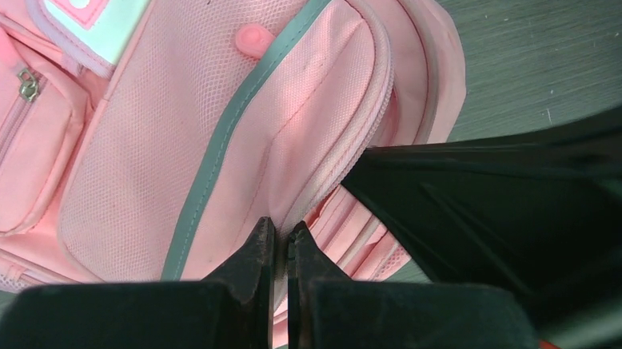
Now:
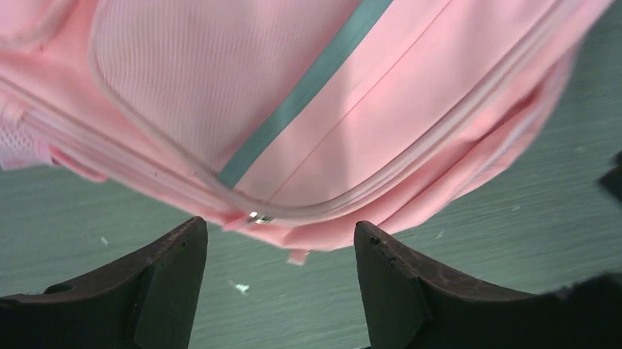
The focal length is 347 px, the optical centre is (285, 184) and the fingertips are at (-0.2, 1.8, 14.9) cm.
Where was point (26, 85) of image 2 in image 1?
[22, 254]
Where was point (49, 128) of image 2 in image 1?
[37, 281]
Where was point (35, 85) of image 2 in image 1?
[29, 253]
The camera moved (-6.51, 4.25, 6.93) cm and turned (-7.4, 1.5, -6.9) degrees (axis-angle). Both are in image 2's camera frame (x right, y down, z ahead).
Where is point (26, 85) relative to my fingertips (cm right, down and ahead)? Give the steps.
In image 1: (22, 254)
Lens distortion: small
With the camera's turn undone = (22, 254) rotated by (7.4, -1.5, 6.9) degrees = (7, 177)
Parallax in y = 177 - 85 = 92 px
Pixels from centre = 177 - 184 = -7 px
Depth = (focal length * move down - pixels from centre * move ahead) / parallax = (347 * 4.25 - (-7) * 6.93) / 92 = (1474.75 - (-48.51)) / 92 = 1523.26 / 92 = 16.6 cm
Right of the camera ~ -12.6 cm
Down from the camera ~ -4.8 cm
From the fingertips = (right, down, depth) - fingertips = (-12.6, -4.8, 16.6) - (-0.2, 1.8, 14.9) = (-12.4, -6.6, 1.7) cm
If I closed now, would that point be between the fingertips? no
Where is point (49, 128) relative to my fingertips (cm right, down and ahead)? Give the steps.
In image 1: (37, 281)
Lens distortion: small
With the camera's turn undone = (37, 281) rotated by (7.4, -1.5, 6.9) degrees = (21, 205)
Parallax in y = 205 - 128 = 77 px
Pixels from centre = 205 - 184 = 21 px
Depth = (focal length * move down - pixels from centre * move ahead) / parallax = (347 * 4.25 - 21 * 6.93) / 77 = (1474.75 - 145.53) / 77 = 1329.22 / 77 = 17.3 cm
Right of the camera ~ -11.9 cm
Down from the camera ~ -2.8 cm
From the fingertips = (right, down, depth) - fingertips = (-11.9, -2.8, 17.3) - (-0.2, 1.8, 14.9) = (-11.7, -4.6, 2.4) cm
If I closed now, would that point be between the fingertips? no
